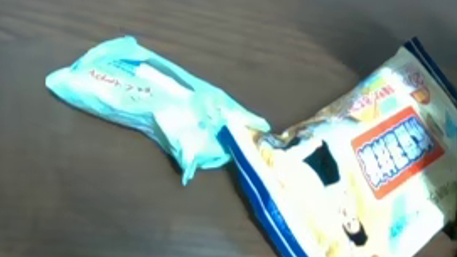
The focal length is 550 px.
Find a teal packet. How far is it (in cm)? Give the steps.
Pixel: (123, 85)
Edges: (85, 55), (230, 156)
Apparent size = sqrt((230 - 85)^2 + (156 - 55)^2) = 177 px
Actual size: about 11.3 cm
Depth = focal length * actual size / apparent size = 550 * 11.3 / 177 = 35.1 cm
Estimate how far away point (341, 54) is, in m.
0.457
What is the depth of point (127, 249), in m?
0.315
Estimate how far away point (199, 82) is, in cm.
36.0
